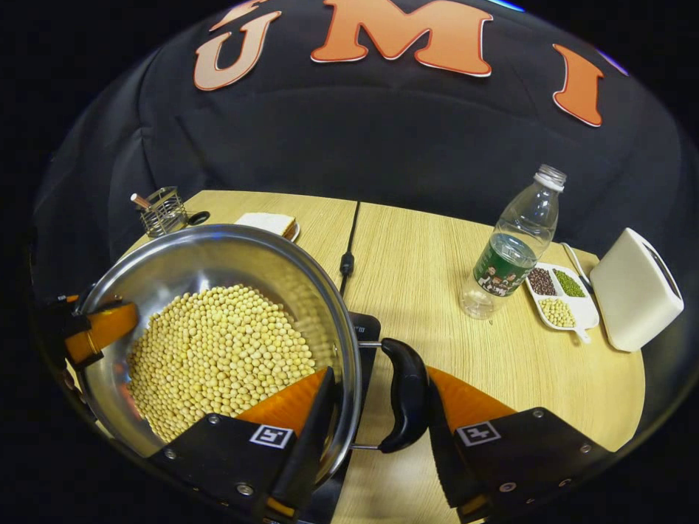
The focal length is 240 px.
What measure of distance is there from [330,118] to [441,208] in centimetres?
35.5

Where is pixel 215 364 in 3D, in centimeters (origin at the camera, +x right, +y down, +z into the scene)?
(-12.0, 9.9, 16.5)

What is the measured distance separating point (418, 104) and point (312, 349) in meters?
0.510

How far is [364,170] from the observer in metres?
0.506

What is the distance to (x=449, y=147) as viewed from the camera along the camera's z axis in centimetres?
42.4

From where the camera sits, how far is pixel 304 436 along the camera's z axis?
0.218 feet

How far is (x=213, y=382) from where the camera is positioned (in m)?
0.151

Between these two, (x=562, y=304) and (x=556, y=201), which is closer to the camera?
(x=556, y=201)

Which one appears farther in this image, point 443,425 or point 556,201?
point 556,201

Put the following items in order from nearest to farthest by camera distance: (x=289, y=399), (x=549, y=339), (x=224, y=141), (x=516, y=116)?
1. (x=289, y=399)
2. (x=549, y=339)
3. (x=516, y=116)
4. (x=224, y=141)

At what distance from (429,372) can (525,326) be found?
259mm

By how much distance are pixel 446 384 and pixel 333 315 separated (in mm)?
80

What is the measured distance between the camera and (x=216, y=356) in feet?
0.558

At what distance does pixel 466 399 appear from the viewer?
8.4cm

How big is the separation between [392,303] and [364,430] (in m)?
0.186

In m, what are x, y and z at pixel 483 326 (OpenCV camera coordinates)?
(0.183, 0.101, 0.276)

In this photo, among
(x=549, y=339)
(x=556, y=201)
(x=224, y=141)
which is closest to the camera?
(x=556, y=201)

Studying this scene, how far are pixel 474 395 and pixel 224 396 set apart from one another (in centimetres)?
18.1

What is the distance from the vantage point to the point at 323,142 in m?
0.475

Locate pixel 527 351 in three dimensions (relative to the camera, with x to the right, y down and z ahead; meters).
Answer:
(0.242, 0.141, 0.235)

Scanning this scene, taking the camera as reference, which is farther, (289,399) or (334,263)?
(334,263)

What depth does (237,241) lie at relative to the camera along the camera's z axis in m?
0.200

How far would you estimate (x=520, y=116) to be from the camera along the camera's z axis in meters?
0.313
